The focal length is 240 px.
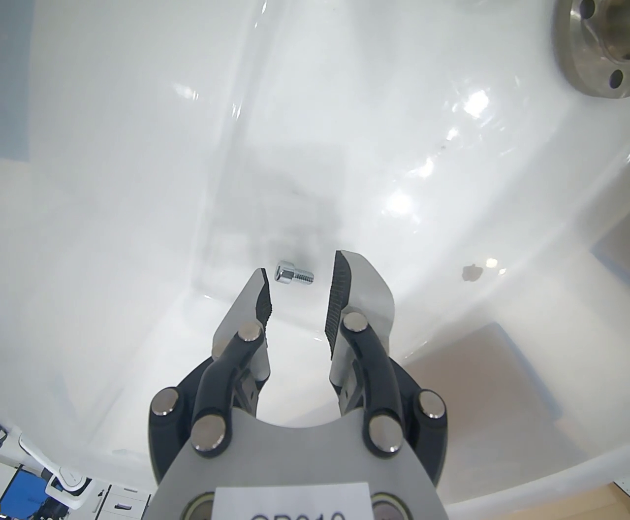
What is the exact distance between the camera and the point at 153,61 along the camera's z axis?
8.8 cm

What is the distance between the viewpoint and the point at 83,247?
14.1 centimetres

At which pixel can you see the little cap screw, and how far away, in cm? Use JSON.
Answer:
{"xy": [294, 274], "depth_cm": 14.6}

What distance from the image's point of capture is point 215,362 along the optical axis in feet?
0.247

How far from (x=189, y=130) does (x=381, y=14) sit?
9.0cm

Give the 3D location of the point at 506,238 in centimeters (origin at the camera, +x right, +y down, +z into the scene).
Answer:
(11.1, -1.3, 12.7)

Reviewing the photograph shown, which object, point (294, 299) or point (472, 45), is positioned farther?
point (294, 299)

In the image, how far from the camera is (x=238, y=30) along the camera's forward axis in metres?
0.083

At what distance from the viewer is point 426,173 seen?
111mm

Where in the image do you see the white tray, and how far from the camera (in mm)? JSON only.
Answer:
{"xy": [123, 148], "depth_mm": 108}

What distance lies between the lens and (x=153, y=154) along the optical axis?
0.110 m

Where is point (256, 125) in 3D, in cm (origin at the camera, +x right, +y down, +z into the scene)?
(-2.3, -6.0, 10.2)

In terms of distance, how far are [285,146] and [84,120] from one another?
9.4 centimetres

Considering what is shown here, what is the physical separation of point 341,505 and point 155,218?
0.474ft

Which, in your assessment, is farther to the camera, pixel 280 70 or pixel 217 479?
pixel 280 70

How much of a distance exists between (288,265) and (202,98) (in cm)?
9.3

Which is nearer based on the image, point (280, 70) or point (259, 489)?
point (259, 489)

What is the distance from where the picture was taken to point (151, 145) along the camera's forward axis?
107 millimetres

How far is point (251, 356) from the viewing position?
79 millimetres
